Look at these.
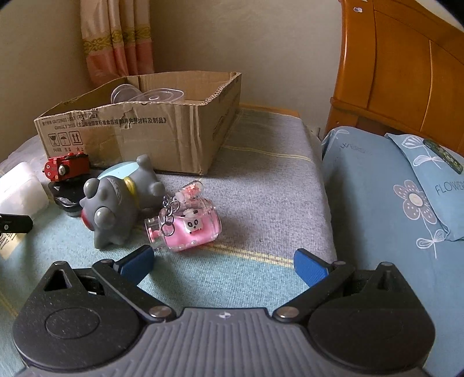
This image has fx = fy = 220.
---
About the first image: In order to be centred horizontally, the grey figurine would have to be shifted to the right.
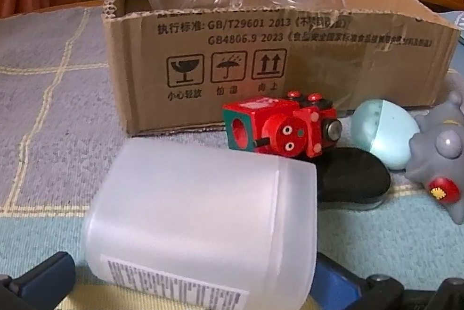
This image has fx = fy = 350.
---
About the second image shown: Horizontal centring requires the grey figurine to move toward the left.
